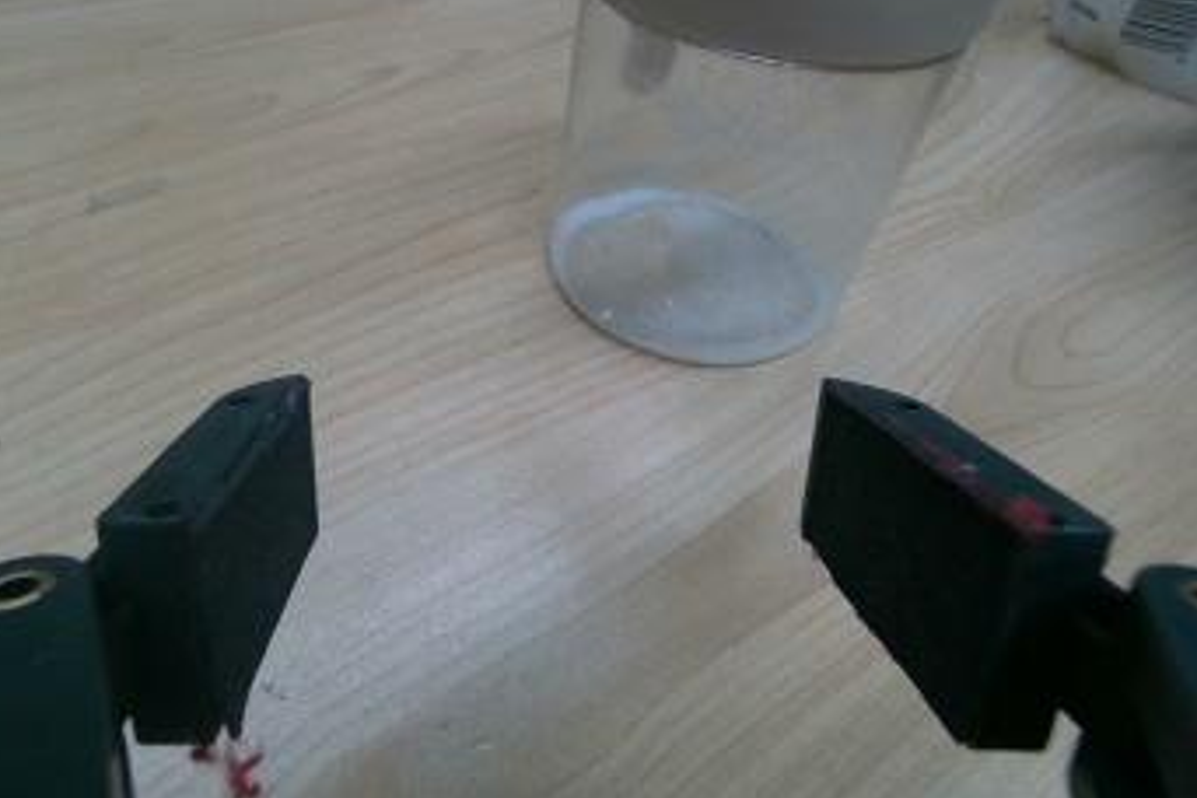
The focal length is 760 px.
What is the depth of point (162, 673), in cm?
6.9
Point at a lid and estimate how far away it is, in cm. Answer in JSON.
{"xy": [838, 15], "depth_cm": 13.0}
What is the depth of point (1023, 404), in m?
0.184
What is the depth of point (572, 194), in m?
0.183
